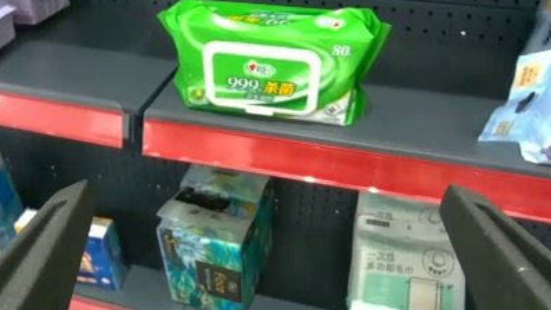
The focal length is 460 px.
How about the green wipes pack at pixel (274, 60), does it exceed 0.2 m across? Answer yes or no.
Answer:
No.
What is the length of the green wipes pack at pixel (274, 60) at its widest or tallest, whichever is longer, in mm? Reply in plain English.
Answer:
From one end to the other, the green wipes pack at pixel (274, 60) is roughly 184 mm.
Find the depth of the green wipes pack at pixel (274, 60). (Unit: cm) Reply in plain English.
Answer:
Looking through the camera, the green wipes pack at pixel (274, 60) is about 42.8 cm away.
